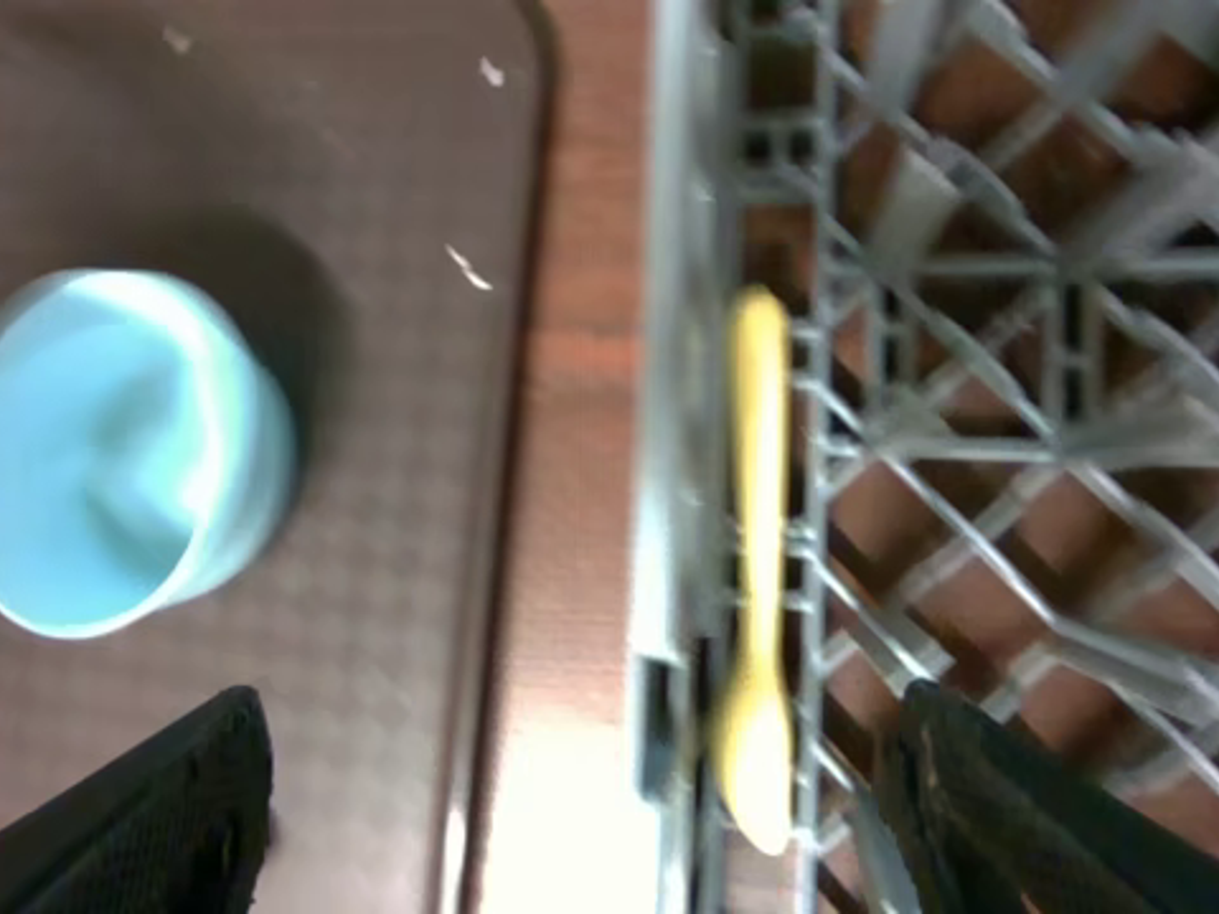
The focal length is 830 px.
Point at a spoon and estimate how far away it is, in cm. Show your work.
Location: (752, 732)
Edge pixels: (751, 290), (751, 844)
Apparent size = 844 − 290 = 554 px
Actual size ≈ 15.7 cm
Depth = focal length × actual size / apparent size = 830 × 15.7 / 554 = 23.5 cm
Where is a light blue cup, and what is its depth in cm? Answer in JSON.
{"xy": [120, 448], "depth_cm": 31.6}
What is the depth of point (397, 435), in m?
0.30
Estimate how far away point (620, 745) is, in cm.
27.2
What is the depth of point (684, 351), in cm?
18.0
